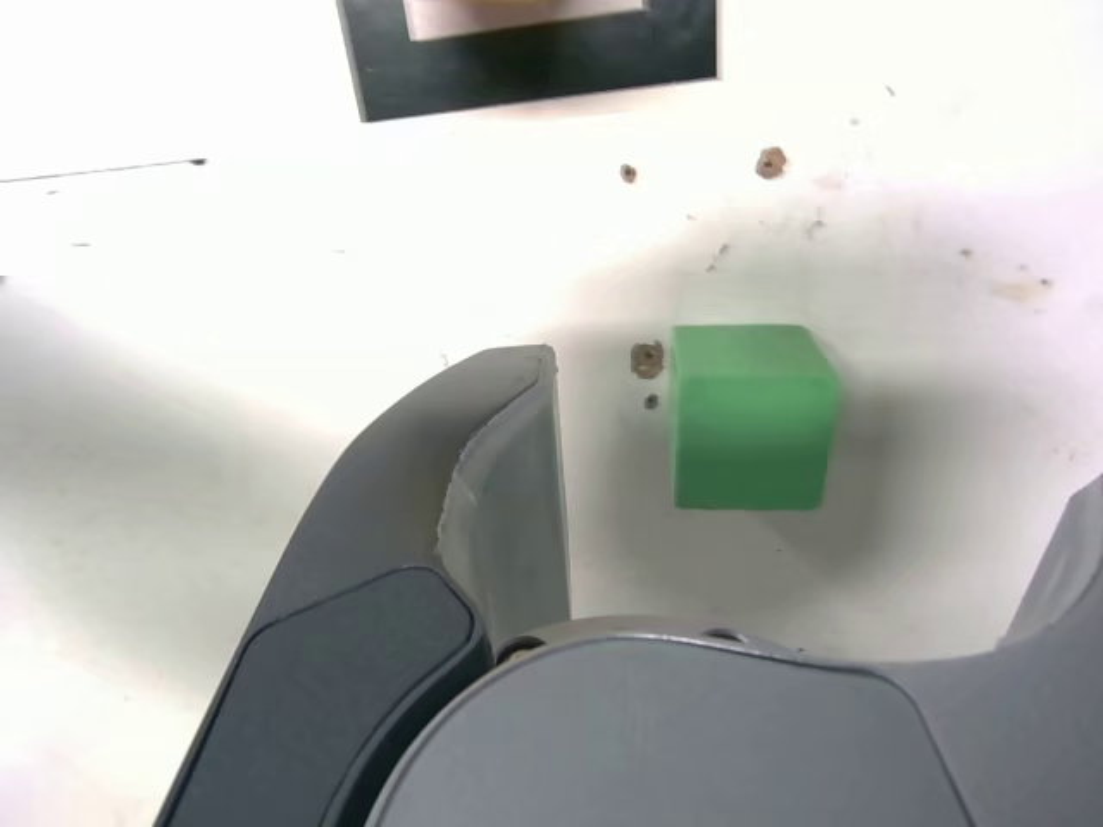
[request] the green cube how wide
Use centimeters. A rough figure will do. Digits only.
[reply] 4
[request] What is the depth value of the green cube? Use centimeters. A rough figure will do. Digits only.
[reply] 17
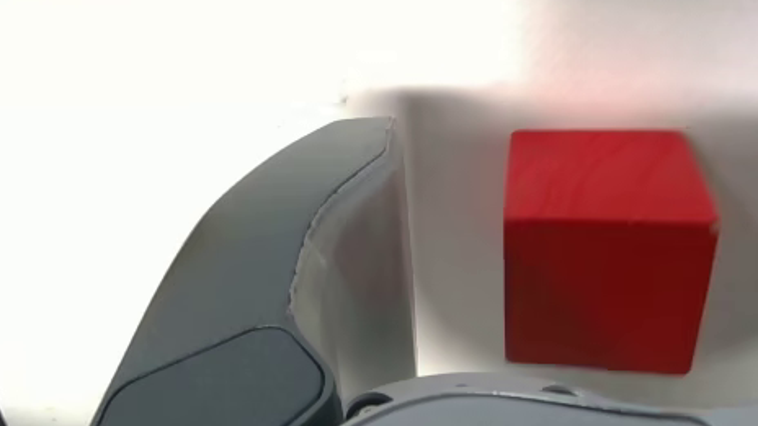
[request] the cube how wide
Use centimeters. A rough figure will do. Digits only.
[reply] 4
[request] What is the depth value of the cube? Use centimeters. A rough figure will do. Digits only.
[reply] 12
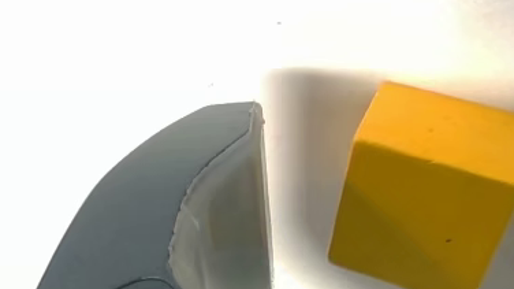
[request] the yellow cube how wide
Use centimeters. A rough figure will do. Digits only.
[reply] 4
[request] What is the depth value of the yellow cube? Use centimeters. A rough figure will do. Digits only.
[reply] 13
